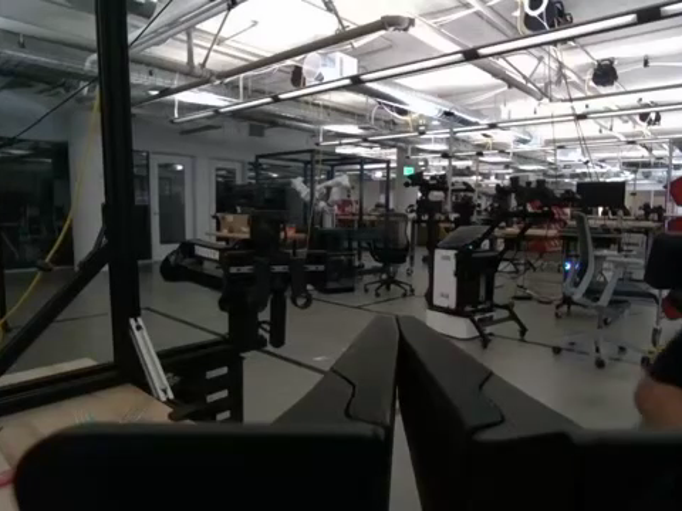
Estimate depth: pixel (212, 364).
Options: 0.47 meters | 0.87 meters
0.87 meters
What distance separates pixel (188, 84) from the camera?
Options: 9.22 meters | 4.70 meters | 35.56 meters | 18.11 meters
4.70 meters
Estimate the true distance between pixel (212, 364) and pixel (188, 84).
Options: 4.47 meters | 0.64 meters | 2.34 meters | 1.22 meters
4.47 meters
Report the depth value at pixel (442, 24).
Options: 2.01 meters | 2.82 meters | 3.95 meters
3.95 meters
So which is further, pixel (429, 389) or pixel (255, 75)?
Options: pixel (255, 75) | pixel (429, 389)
pixel (255, 75)
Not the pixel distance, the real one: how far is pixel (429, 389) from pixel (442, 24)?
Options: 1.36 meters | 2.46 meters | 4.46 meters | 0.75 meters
4.46 meters
